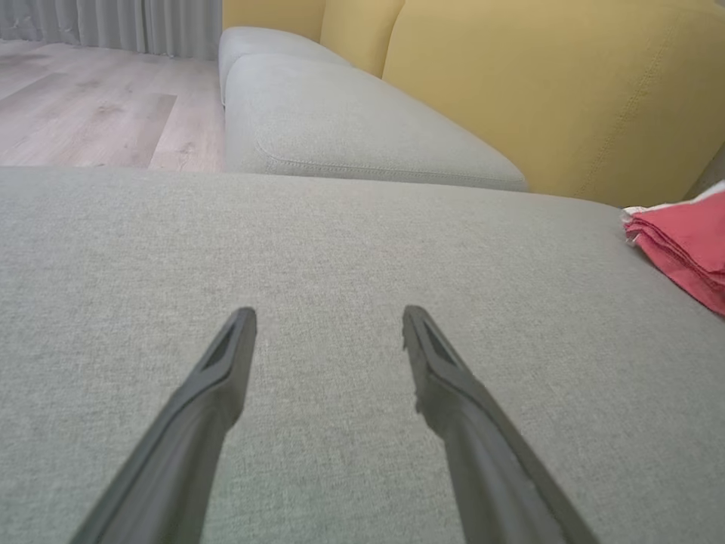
The surface at x=473, y=469 and the yellow backrest at x=562, y=91 are 859 mm apart.
Seen from the camera, the yellow backrest at x=562, y=91 lies at a depth of 746 mm.
Between the surface at x=161, y=91 and the surface at x=649, y=302, the distance is 2377 mm.
The direct distance between the surface at x=483, y=355 and the surface at x=618, y=508 works out to 94 mm.
Measured from the camera, the surface at x=618, y=508 is 177 mm away.
The camera is separated from the surface at x=473, y=469 by 66 mm.
In this image, the depth of the surface at x=263, y=78 is roughly 950 mm.
